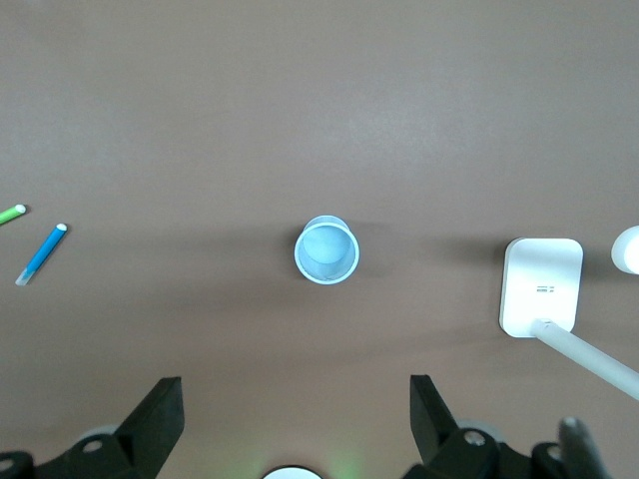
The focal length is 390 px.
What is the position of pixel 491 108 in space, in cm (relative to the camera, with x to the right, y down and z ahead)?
(26.3, -20.6, 59.5)

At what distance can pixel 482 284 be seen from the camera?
64.3cm

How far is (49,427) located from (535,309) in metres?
0.885

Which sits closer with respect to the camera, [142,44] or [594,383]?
[142,44]

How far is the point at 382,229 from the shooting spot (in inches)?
24.83

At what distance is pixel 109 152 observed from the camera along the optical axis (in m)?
0.617

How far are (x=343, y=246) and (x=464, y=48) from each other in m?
0.354

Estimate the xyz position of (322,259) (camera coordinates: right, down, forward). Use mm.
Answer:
(2, 31, 633)

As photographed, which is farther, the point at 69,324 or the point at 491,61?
the point at 69,324

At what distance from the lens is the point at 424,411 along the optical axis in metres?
0.124

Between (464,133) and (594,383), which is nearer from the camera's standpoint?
(464,133)

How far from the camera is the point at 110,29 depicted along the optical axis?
586mm

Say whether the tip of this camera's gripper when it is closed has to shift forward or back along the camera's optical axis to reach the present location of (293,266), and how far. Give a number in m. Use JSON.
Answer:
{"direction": "forward", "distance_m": 0.480}

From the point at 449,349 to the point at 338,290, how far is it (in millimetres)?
219

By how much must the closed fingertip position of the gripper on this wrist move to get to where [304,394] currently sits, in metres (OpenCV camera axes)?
(-0.021, 0.213, 0.520)

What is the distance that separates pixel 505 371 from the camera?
669 millimetres

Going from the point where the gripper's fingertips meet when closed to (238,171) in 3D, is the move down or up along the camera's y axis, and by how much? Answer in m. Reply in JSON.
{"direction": "up", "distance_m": 0.172}

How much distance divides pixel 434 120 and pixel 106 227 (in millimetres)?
560

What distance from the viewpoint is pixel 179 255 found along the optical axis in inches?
25.36

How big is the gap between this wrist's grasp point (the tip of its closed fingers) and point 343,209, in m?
0.478

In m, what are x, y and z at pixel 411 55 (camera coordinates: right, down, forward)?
(0.137, -0.283, 0.584)

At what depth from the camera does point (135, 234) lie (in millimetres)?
639

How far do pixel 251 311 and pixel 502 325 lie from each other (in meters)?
0.424

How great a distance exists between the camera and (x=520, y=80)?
23.11 inches

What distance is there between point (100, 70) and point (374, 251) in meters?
0.519
